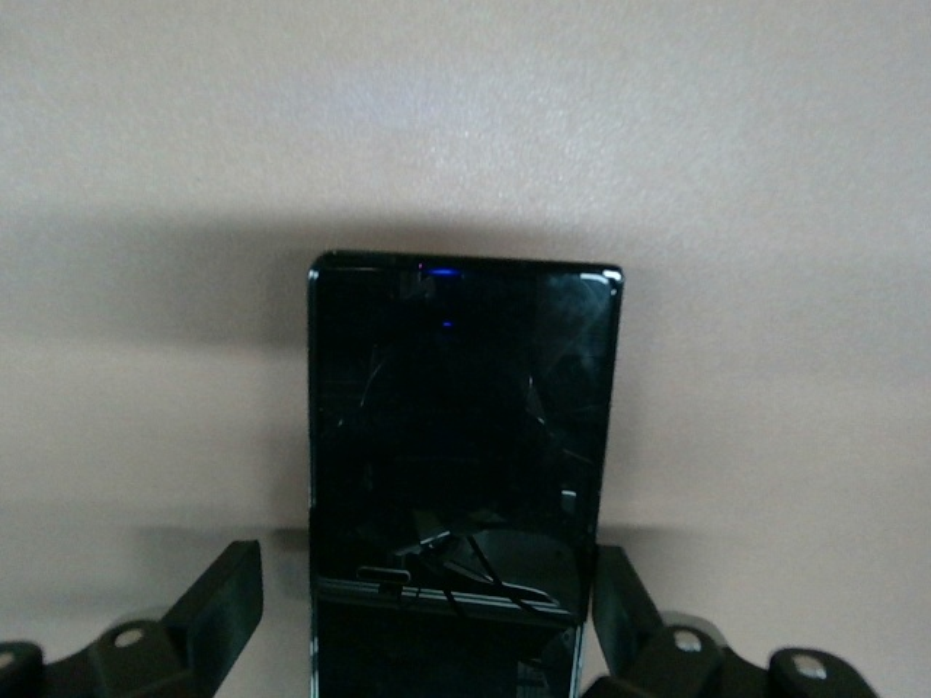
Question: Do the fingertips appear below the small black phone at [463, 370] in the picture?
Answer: Yes.

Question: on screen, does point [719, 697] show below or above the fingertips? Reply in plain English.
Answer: In the image, point [719, 697] is below the fingertips.

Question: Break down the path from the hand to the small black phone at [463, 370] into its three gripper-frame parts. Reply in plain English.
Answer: I can touch the small black phone with my fingertips by moving 9 millimeters right, 60 millimeters up and 33 millimeters back.

